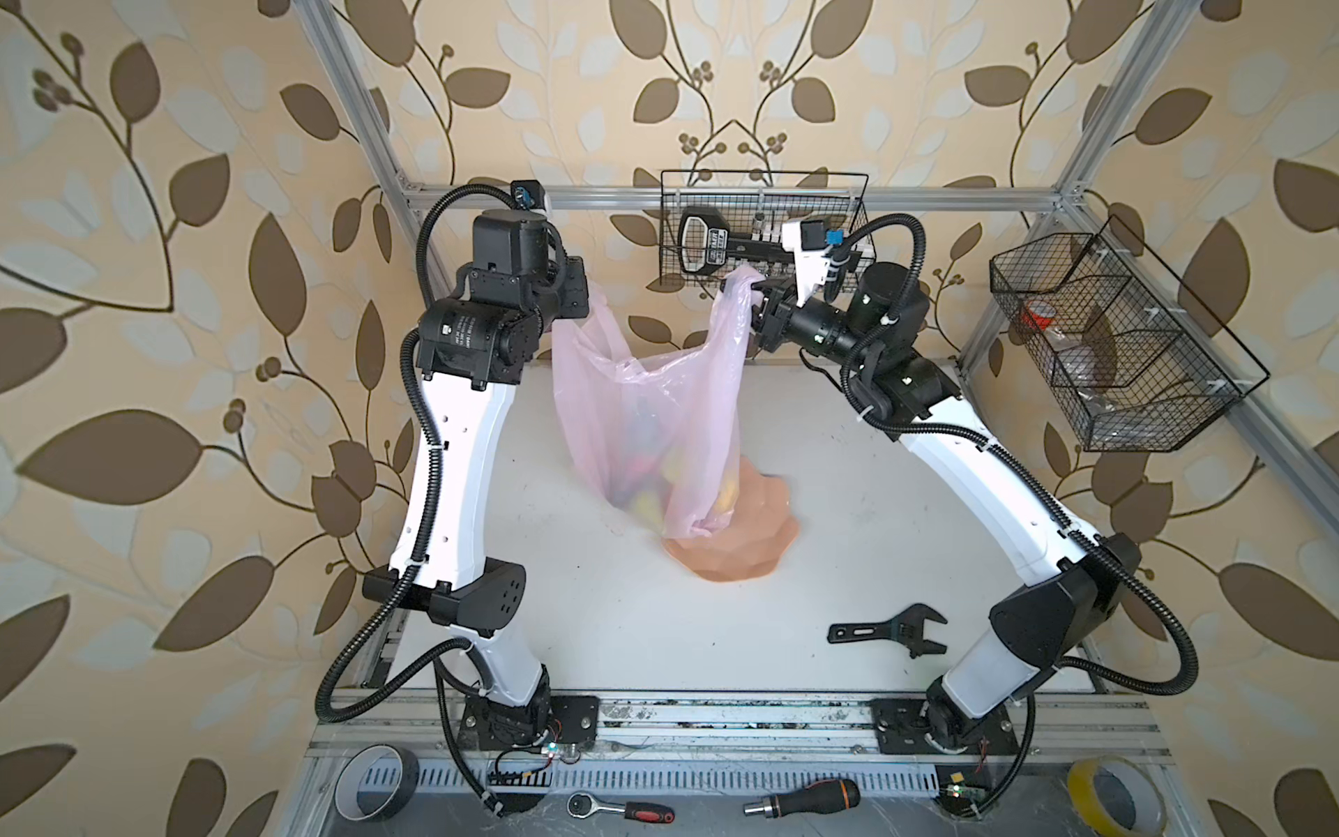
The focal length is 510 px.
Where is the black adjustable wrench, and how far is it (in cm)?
(908, 625), 83.4 cm
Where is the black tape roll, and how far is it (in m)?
(372, 782), 0.717 m
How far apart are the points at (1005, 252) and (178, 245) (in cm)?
111.4
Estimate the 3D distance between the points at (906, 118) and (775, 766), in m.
1.02
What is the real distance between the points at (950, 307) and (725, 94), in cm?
66.2
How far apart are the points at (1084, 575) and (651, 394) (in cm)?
49.4
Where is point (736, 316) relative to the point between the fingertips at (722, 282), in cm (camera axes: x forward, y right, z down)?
-2.2, 1.5, 4.6
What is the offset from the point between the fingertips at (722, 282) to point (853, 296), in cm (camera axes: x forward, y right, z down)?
-10.6, 12.8, 4.2
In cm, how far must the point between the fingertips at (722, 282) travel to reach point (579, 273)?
17.3
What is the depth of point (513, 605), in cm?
51.8
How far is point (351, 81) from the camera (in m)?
0.79
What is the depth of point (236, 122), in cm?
62.3
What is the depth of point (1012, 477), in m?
0.47
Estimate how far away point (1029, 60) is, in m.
0.78
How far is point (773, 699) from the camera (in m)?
0.78
